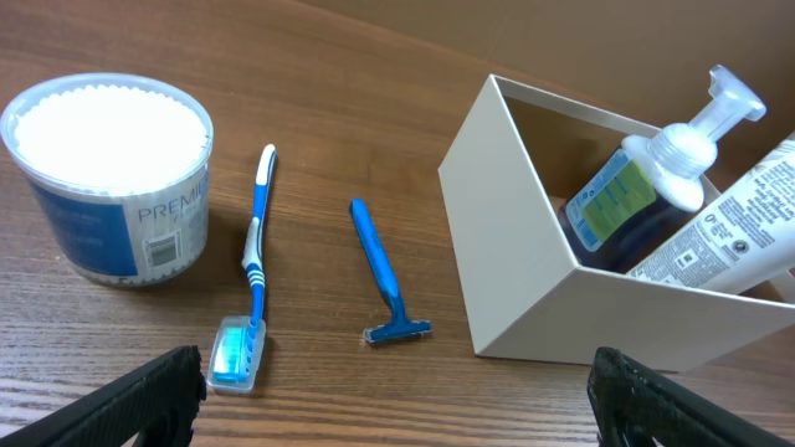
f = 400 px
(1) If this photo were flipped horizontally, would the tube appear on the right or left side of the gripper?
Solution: Left
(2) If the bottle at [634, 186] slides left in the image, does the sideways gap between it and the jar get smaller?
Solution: Yes
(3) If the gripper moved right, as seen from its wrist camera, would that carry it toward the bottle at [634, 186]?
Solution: Yes
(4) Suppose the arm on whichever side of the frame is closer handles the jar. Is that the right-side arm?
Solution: No
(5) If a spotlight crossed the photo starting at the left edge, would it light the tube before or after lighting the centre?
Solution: After
